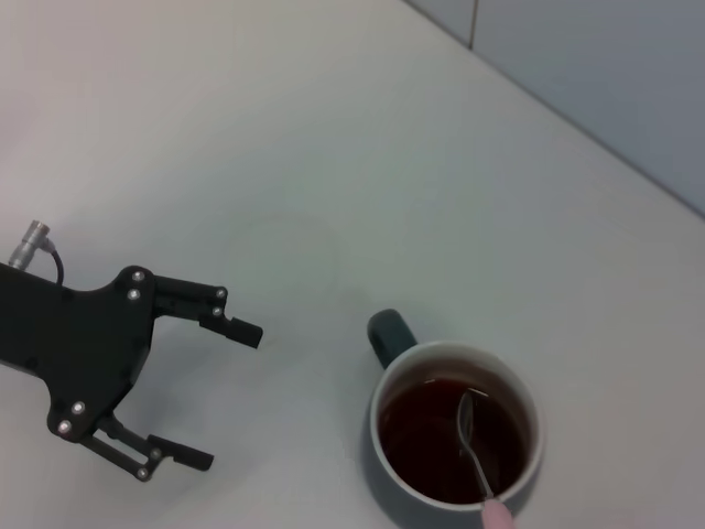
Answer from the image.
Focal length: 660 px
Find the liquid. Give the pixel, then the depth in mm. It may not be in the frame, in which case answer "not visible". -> column 434, row 440, 365 mm
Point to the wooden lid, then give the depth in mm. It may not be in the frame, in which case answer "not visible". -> not visible
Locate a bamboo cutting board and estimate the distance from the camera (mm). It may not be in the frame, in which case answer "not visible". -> not visible
